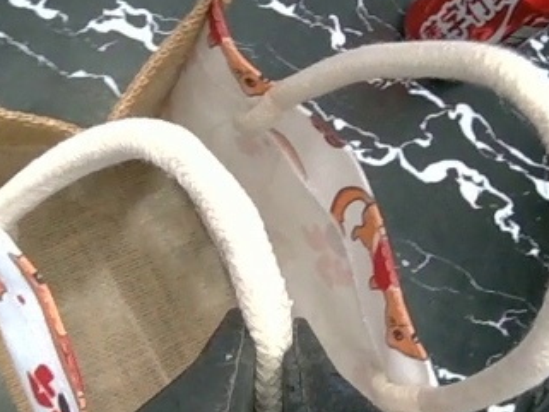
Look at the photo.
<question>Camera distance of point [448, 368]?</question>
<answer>Somewhere near 40.0 cm.</answer>
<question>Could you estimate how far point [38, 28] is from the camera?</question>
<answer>About 36.6 cm from the camera.</answer>
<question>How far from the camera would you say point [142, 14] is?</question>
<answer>It's roughly 38.6 cm from the lens.</answer>
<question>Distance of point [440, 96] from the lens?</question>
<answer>The depth is 44.0 cm.</answer>
